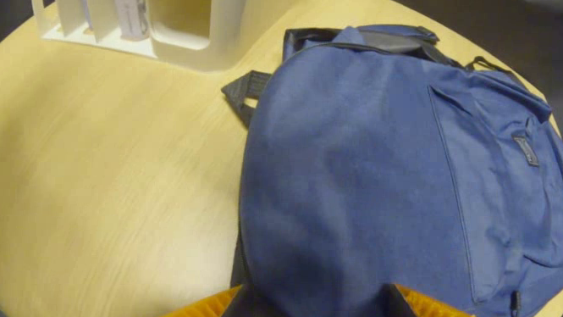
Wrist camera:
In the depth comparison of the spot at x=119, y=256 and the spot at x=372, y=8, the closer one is the spot at x=119, y=256.
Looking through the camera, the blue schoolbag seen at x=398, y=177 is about 7.0 inches away.
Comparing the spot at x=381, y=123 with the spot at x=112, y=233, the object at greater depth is the spot at x=381, y=123.
